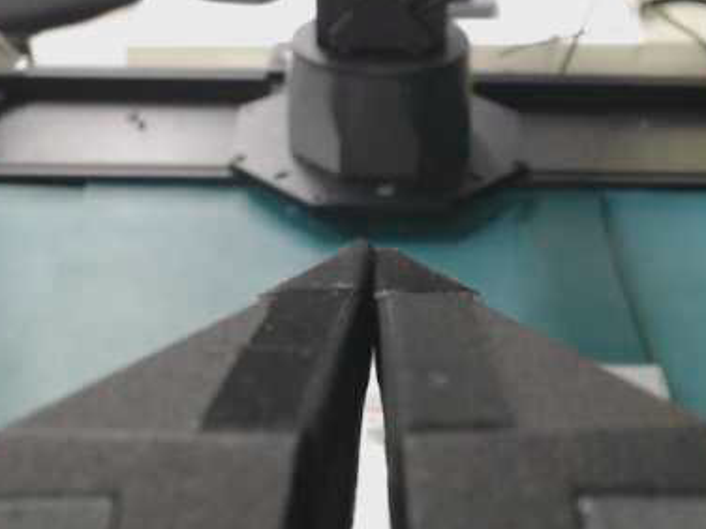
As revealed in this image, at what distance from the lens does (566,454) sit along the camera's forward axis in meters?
0.081

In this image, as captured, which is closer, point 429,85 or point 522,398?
point 522,398

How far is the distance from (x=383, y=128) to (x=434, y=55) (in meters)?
0.053

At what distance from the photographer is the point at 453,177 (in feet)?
2.546

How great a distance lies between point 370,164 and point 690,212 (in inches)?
8.28

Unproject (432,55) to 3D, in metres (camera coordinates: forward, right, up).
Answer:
(0.722, 0.047, 0.124)

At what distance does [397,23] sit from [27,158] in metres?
0.307

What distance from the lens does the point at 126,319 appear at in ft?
2.280

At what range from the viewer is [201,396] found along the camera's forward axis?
9.5cm

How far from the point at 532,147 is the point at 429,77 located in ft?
0.569

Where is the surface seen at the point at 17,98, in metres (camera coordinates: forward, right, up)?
(0.949, -0.259, 0.129)

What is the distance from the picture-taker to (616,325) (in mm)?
669

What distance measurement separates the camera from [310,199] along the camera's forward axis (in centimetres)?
75.2

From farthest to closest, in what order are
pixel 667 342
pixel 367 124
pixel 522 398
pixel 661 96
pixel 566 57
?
pixel 566 57 → pixel 661 96 → pixel 367 124 → pixel 667 342 → pixel 522 398

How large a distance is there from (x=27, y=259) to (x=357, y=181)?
8.17 inches

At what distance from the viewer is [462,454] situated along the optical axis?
82 millimetres

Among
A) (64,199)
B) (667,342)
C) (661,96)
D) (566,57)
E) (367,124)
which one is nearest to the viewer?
(667,342)

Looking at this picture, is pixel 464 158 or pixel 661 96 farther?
pixel 661 96

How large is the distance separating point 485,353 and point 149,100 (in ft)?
2.854

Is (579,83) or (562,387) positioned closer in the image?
(562,387)

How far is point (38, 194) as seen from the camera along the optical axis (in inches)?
32.34

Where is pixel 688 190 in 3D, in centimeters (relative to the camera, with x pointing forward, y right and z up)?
(80.7, 22.4, 4.9)

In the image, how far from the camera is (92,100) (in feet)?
3.101
